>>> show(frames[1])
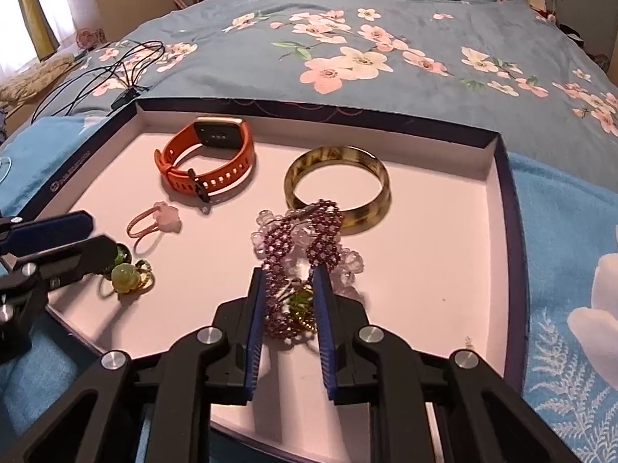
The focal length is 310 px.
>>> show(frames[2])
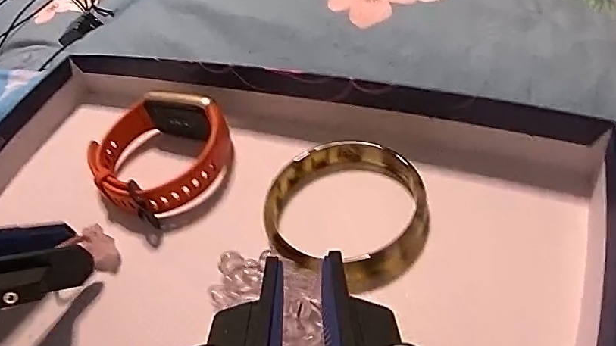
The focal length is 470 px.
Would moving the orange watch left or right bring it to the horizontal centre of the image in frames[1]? right
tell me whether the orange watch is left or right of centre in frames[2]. left
